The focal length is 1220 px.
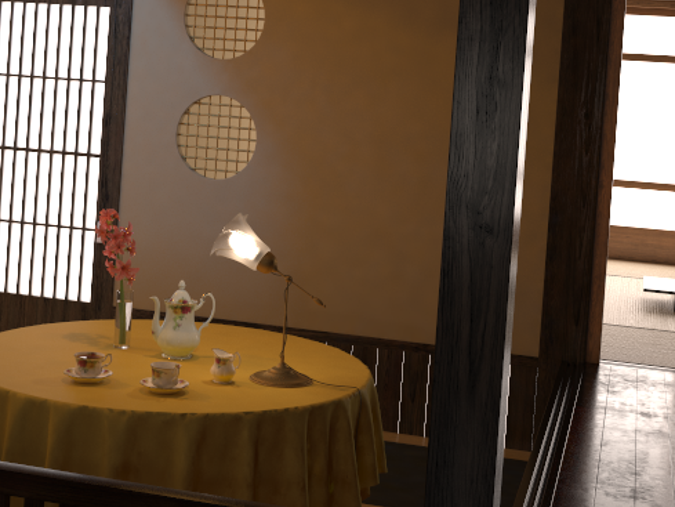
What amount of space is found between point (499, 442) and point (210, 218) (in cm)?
430

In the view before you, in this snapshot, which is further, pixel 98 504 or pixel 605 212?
pixel 605 212

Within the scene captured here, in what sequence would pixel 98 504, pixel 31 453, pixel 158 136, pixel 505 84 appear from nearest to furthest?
1. pixel 505 84
2. pixel 98 504
3. pixel 31 453
4. pixel 158 136

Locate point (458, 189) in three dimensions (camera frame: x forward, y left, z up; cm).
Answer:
(186, -18, 10)

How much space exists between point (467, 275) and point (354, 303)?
4096mm

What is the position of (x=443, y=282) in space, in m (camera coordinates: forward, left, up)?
(1.88, -0.16, -0.04)

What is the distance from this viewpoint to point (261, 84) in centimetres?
595

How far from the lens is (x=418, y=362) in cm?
590

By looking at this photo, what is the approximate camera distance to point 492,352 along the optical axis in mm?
1871

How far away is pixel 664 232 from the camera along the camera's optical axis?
967cm

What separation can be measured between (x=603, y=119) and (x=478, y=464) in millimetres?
3928

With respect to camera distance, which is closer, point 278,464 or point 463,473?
point 463,473

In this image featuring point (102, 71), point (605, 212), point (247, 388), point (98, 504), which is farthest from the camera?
point (102, 71)

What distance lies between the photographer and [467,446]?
1896mm

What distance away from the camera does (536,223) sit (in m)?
5.71

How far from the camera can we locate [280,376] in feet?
12.5

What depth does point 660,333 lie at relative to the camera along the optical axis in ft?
21.7

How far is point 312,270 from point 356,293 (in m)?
0.24

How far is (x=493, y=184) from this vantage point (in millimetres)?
1841

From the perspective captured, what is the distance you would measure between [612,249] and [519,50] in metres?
8.20

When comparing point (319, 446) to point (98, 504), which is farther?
point (319, 446)

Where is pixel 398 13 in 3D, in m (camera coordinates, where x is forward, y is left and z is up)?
(5.75, -0.29, 1.14)

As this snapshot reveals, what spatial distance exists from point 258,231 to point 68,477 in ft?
13.2
